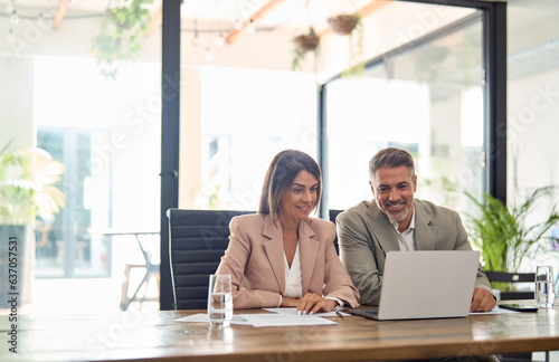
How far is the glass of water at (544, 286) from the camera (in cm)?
213.9
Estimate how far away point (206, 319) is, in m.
1.815
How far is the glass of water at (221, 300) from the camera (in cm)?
166.6
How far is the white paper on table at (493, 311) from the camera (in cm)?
207.0
